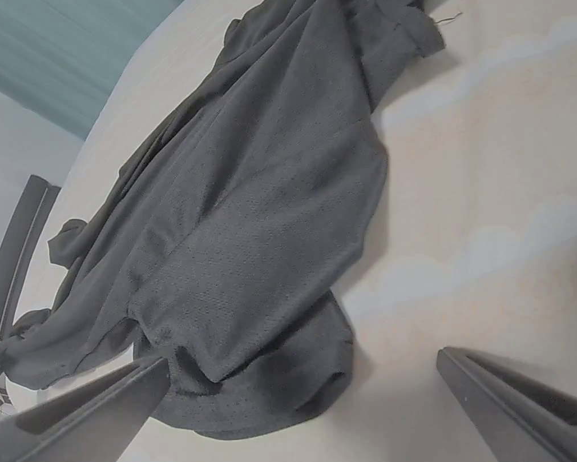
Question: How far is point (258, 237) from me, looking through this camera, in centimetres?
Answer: Roughly 12.1 centimetres.

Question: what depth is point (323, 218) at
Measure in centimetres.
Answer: Roughly 11.8 centimetres.

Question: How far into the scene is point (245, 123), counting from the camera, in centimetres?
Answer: Roughly 16.0 centimetres.

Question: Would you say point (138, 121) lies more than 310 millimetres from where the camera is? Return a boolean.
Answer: True

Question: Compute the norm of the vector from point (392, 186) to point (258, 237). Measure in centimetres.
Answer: Roughly 5.9 centimetres.

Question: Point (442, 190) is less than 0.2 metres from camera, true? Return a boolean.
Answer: True

